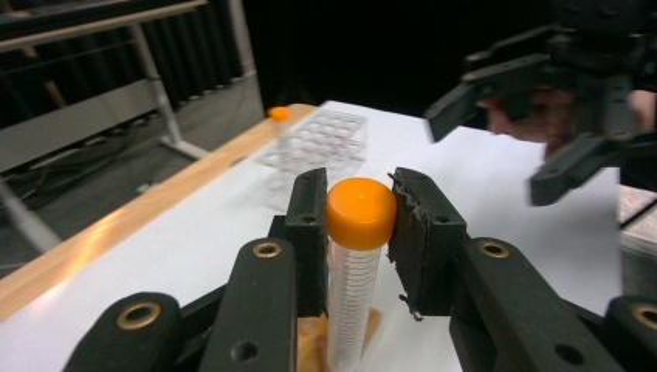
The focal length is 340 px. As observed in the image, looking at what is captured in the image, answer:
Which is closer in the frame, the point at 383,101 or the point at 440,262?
the point at 440,262

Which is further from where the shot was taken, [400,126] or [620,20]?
[400,126]

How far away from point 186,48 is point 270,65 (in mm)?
1104

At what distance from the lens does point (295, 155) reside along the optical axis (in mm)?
419

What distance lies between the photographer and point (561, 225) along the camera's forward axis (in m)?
0.387

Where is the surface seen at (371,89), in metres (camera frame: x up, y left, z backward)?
(0.348, -0.152, -1.203)

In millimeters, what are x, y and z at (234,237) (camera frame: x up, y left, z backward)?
(-62, 114, -407)

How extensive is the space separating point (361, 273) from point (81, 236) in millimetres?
498

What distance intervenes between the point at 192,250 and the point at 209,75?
94.77 inches

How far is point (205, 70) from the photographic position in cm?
246.0

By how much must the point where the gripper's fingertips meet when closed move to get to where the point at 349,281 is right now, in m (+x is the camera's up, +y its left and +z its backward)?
(-0.023, 0.003, 0.006)

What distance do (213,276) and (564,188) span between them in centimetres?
32.6

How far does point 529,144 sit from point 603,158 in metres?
0.404

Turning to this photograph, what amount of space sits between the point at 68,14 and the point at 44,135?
0.678 metres

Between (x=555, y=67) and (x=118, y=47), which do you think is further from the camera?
(x=118, y=47)

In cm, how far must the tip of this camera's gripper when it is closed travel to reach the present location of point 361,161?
41.2

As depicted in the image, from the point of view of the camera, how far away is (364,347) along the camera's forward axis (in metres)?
0.288

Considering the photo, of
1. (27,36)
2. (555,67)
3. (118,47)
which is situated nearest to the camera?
(555,67)

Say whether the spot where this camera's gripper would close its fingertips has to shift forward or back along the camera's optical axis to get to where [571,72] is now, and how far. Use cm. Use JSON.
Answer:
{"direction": "forward", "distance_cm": 9.6}

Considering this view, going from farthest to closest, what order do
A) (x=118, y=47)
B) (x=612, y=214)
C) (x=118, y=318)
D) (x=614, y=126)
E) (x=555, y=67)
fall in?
1. (x=118, y=47)
2. (x=612, y=214)
3. (x=555, y=67)
4. (x=614, y=126)
5. (x=118, y=318)

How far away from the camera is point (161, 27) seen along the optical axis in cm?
208.8

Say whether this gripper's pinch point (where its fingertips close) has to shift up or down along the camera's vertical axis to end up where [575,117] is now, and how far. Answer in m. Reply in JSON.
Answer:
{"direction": "up", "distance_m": 0.049}

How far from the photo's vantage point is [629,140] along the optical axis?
0.536ft

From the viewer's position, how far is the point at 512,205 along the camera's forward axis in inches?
16.57

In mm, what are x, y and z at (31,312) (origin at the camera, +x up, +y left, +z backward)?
(-128, 301, -339)

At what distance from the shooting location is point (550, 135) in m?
0.248

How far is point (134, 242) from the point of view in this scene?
0.412 m
